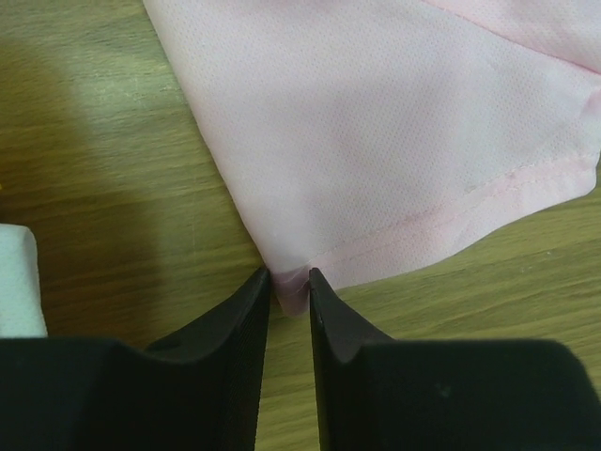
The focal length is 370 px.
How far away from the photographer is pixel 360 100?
0.13 meters

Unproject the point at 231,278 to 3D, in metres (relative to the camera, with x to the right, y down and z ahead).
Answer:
(-0.029, 0.020, 0.151)

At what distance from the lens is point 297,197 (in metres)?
0.14

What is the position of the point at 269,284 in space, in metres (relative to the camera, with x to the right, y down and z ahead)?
(-0.012, 0.020, 0.140)

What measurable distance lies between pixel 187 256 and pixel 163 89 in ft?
0.20

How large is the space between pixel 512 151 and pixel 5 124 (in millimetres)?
186

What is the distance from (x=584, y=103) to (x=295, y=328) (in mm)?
150

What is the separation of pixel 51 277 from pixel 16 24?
86 mm

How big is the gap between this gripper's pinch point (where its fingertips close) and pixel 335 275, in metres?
0.02

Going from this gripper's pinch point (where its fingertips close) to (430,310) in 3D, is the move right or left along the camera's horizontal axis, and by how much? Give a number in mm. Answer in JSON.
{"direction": "right", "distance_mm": 66}

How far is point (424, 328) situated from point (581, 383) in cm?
15.1

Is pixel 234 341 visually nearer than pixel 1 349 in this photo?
No

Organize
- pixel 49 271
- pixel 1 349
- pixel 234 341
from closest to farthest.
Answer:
pixel 1 349 < pixel 234 341 < pixel 49 271

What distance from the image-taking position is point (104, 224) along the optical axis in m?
0.14

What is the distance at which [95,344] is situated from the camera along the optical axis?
0.03m

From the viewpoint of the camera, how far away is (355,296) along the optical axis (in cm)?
16.3

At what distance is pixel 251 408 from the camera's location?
0.319 ft

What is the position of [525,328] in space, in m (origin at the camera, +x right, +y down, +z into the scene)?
(0.113, 0.050, 0.184)

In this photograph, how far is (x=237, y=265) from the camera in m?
0.15

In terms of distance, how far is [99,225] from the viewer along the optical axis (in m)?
0.14

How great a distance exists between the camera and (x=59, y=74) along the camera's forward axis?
121 mm

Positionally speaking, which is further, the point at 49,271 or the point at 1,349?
the point at 49,271

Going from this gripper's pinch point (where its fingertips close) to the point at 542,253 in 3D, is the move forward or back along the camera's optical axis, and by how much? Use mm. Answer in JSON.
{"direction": "forward", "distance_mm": 25}

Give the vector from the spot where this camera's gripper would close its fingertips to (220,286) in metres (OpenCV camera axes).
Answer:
(-0.028, 0.004, 0.001)

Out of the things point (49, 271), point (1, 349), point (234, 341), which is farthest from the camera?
point (49, 271)

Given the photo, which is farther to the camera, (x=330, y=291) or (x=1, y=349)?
(x=330, y=291)

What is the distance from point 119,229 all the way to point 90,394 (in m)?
0.12
